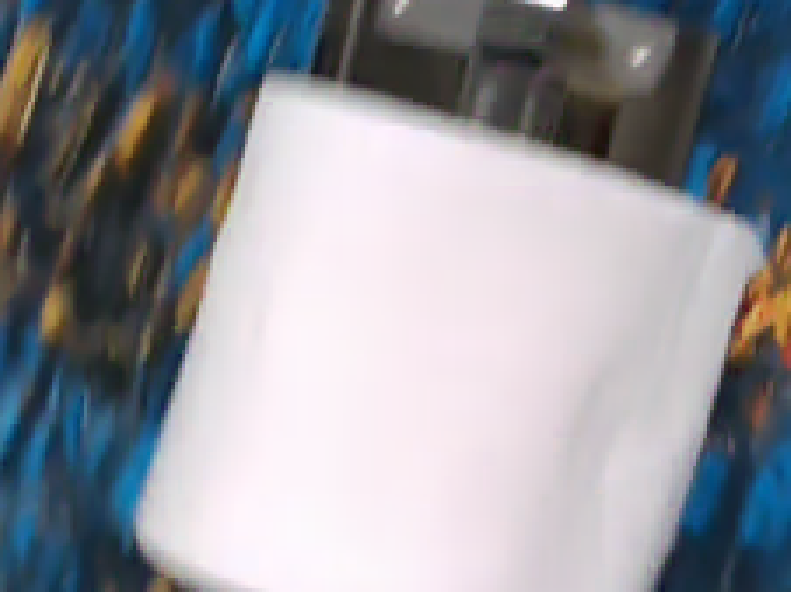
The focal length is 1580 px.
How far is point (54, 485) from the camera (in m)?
0.437
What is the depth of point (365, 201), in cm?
31.3
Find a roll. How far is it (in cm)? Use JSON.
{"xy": [449, 376], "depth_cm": 31.7}
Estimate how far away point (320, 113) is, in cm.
31.9
